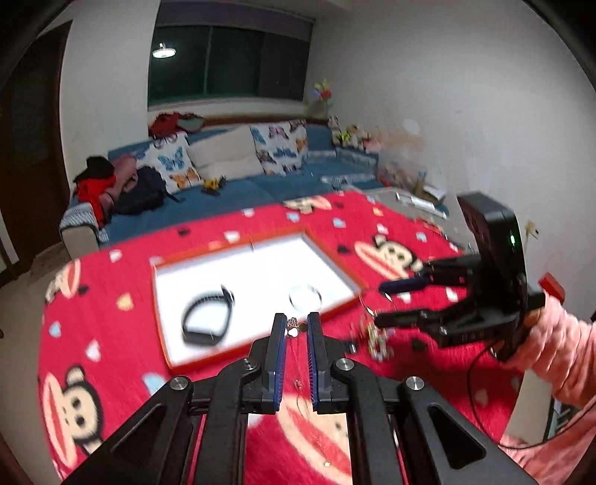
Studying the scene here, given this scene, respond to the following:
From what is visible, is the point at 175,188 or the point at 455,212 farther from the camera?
the point at 455,212

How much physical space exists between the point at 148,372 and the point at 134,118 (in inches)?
76.48

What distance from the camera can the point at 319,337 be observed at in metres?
0.097

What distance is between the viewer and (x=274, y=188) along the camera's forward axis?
5.163 feet

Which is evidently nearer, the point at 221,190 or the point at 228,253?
the point at 228,253

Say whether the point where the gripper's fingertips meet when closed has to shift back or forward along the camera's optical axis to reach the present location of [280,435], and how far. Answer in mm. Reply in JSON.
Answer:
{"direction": "forward", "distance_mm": 61}

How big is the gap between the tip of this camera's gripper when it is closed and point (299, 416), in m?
0.160

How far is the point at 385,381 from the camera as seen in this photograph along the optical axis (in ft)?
0.235

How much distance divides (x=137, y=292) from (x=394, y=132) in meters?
2.413

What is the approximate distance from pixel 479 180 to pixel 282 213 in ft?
6.155

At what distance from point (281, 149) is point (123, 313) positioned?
1933 mm

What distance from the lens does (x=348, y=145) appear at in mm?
2236

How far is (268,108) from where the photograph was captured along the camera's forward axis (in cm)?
234.8

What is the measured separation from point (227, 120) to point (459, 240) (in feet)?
7.185

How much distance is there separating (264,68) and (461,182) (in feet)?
8.499

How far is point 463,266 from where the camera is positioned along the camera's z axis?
20.8 cm

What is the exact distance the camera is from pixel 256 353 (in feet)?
0.296

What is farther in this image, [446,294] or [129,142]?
[129,142]

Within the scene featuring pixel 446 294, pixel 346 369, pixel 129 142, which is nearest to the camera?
pixel 346 369

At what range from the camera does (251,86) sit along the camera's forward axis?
2228 mm

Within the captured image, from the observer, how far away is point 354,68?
6.229ft

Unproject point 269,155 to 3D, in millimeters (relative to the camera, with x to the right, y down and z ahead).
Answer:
(-247, -903, 1828)

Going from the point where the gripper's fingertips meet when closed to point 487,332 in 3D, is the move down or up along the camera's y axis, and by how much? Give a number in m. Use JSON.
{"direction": "down", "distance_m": 0.023}

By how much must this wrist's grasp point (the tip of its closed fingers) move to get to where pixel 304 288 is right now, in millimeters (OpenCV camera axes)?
(10, 11, 238)

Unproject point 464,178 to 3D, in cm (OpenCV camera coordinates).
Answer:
(144.4, -70.6, 152.0)

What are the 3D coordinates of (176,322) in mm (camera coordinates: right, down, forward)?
(-173, 89, 283)

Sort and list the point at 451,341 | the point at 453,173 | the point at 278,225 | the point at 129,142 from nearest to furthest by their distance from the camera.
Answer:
the point at 451,341 < the point at 278,225 < the point at 129,142 < the point at 453,173
